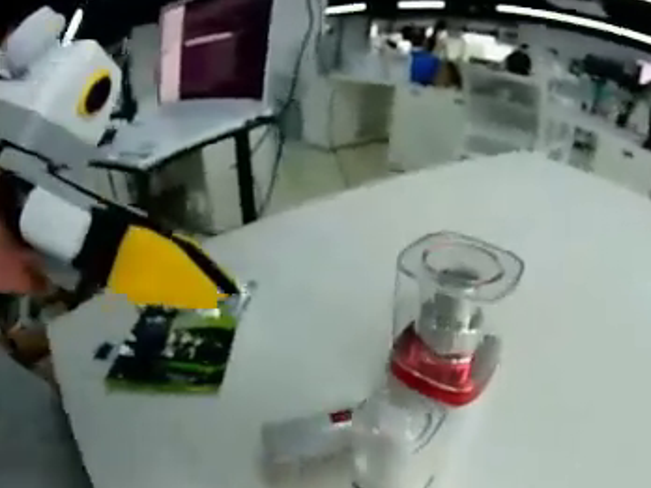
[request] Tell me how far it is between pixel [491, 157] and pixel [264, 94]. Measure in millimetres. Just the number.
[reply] 574
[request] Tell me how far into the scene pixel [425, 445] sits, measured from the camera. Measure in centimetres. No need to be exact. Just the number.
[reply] 12
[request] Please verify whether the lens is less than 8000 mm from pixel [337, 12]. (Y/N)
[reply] Y
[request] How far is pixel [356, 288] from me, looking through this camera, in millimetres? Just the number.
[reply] 407
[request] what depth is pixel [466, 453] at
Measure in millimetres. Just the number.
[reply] 227
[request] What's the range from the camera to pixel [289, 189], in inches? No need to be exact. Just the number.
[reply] 115
